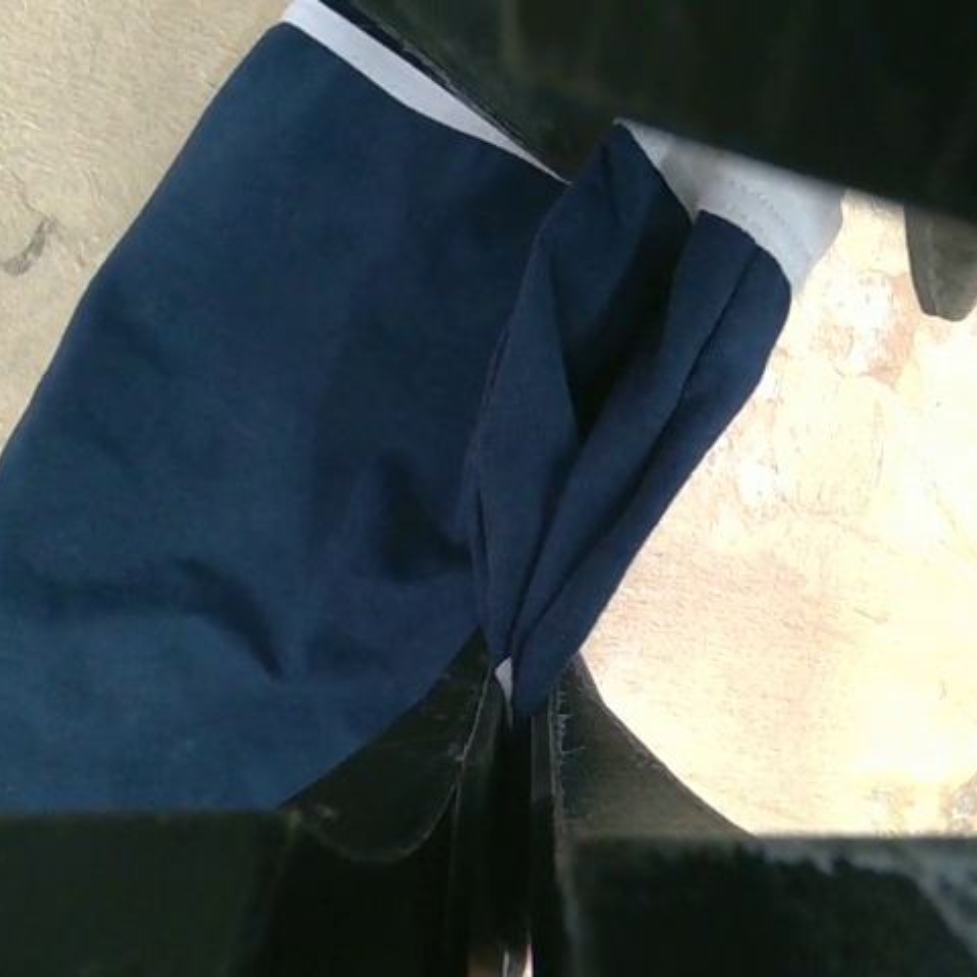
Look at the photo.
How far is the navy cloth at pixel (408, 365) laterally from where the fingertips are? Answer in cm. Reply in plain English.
Compared with the fingertips, the navy cloth at pixel (408, 365) sits off to the side by 2.4 cm to the left.
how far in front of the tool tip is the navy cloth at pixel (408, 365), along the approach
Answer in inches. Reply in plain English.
The fingertips would come level with the navy cloth at pixel (408, 365) after a forward move of 1.9 in.
